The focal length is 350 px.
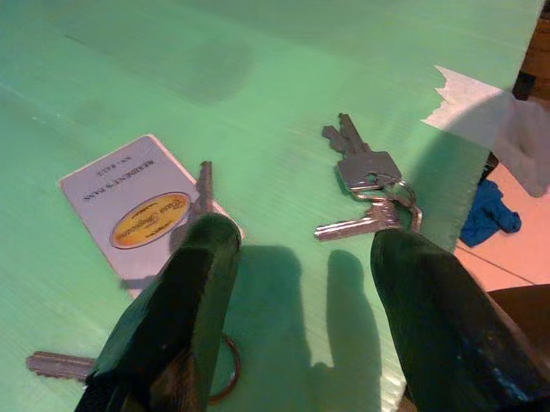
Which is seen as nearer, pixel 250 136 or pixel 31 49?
pixel 250 136

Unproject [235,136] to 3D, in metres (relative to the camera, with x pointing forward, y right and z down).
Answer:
(0.177, -0.023, -0.037)

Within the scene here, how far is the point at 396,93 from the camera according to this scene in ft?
0.620

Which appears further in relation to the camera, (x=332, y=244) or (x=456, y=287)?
(x=332, y=244)

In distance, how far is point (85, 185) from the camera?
6.49 inches

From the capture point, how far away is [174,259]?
0.286 feet

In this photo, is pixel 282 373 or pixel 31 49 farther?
pixel 31 49

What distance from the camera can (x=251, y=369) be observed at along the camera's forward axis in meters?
0.122

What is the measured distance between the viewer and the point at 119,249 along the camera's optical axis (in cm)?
14.6

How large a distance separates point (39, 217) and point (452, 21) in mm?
264

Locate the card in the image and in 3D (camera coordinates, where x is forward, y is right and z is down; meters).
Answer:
[137, 210], at (0.157, -0.065, 0.001)

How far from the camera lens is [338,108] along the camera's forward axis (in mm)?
185

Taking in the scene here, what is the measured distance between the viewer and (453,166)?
6.43 inches

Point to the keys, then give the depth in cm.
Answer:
(369,184), 15.2 cm

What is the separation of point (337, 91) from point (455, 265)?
141mm

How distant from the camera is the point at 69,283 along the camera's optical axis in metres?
0.140

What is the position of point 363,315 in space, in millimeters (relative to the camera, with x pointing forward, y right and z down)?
(130, 31, 40)

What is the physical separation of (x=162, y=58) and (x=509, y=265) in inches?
37.35

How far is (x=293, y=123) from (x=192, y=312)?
13.2 centimetres
